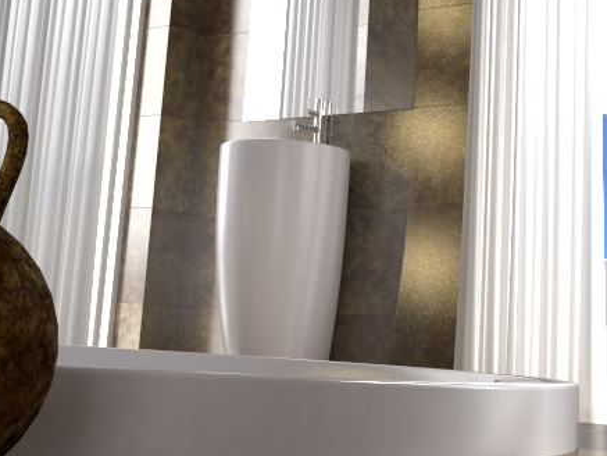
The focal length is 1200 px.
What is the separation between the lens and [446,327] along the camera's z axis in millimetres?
4026

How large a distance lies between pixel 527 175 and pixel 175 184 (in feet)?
4.86

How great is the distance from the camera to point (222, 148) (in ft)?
13.6

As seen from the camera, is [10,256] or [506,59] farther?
[506,59]

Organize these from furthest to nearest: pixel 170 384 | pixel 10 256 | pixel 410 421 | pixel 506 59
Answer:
1. pixel 506 59
2. pixel 410 421
3. pixel 170 384
4. pixel 10 256

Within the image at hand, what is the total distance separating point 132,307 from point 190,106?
0.82m

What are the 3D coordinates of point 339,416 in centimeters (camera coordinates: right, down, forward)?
(4, 19, 124)

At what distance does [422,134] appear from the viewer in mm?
4158

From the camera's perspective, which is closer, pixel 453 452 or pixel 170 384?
pixel 170 384

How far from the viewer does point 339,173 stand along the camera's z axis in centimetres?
410

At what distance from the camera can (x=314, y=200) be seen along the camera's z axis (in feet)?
13.2

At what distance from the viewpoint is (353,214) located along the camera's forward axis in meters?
4.30

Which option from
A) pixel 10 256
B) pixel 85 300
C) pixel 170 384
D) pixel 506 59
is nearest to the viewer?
pixel 10 256

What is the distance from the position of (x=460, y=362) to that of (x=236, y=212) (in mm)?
875

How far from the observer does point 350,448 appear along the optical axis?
1.25 meters

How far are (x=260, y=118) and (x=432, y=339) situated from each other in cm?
112

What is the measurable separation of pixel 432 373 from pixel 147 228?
2.35 meters

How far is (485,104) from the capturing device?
4.01 meters

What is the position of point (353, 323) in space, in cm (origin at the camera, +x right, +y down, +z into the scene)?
(17, 32, 425)

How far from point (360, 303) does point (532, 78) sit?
0.98 m

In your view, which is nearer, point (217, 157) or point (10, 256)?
point (10, 256)

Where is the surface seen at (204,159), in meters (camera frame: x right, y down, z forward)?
(-0.39, -0.27, 4.75)

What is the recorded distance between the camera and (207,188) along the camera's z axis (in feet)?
15.5
